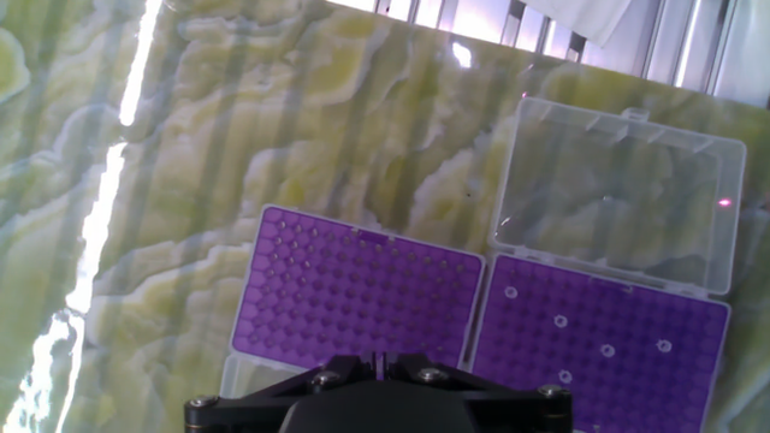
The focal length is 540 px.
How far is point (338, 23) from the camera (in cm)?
33.2
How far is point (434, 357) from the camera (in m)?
0.29
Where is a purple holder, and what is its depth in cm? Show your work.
Pixel: (616, 340)
Endpoints: (480, 329), (712, 380)
Size in pixels = sqrt((712 - 480)^2 + (380 - 329)^2) = 238 px
Physical size: about 12.1 cm
Depth = focal length * physical size / size in pixels = 540 * 12.1 / 238 = 27.5 cm
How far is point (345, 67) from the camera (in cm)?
33.3
